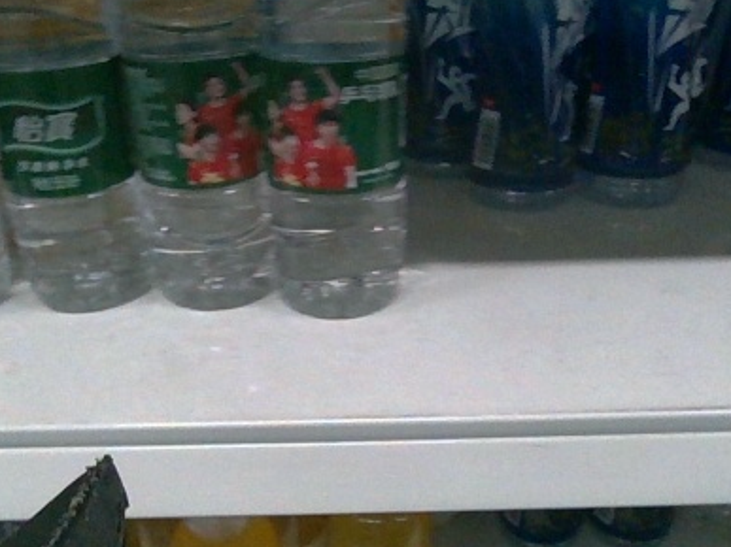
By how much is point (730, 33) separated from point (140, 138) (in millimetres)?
398

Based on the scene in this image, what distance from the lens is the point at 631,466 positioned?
292 millimetres

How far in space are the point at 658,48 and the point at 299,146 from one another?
0.796ft

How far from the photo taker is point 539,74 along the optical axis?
1.469ft

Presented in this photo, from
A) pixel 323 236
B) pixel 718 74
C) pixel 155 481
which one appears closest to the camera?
pixel 155 481

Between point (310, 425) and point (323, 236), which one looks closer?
point (310, 425)

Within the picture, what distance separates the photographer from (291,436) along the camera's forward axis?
29.0cm

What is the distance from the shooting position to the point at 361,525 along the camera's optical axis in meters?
0.44

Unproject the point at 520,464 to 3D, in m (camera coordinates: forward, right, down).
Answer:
(0.291, 0.060, 0.075)

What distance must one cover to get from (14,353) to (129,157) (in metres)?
0.10

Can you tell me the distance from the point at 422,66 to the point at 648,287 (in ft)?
0.71

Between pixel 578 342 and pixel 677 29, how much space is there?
0.692 feet

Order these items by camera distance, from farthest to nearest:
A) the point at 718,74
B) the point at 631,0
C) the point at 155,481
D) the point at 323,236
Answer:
the point at 718,74 > the point at 631,0 > the point at 323,236 > the point at 155,481

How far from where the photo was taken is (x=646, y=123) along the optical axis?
46.2 centimetres

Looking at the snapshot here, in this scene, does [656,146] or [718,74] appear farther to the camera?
[718,74]

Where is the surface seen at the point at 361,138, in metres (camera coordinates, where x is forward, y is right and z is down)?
(0.317, -0.002, -0.055)

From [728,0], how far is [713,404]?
33.0 cm

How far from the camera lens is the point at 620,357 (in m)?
0.33

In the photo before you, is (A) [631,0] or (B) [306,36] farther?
(A) [631,0]

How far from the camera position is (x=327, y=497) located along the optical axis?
0.953 feet

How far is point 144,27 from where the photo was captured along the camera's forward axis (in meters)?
0.31

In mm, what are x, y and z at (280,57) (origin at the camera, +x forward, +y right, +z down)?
(308, -34, -86)

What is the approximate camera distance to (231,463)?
0.29 meters
